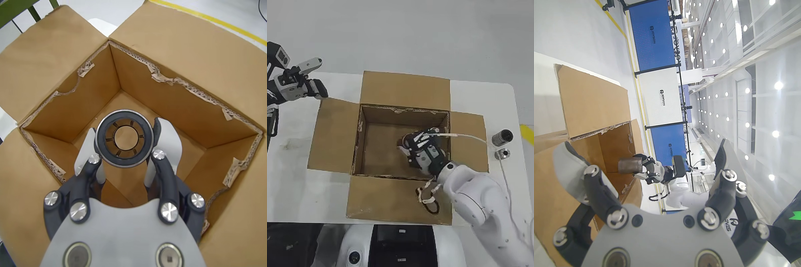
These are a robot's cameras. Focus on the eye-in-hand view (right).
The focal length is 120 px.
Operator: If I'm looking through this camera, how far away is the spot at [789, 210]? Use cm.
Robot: roughly 39.1 cm
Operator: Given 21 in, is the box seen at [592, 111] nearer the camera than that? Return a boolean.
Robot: true
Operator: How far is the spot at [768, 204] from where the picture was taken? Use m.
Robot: roughly 4.176 m
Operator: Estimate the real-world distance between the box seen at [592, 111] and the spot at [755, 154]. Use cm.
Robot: roughly 593.1 cm
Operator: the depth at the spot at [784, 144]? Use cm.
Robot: roughly 366.0 cm
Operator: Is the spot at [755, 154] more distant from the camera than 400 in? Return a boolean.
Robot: false
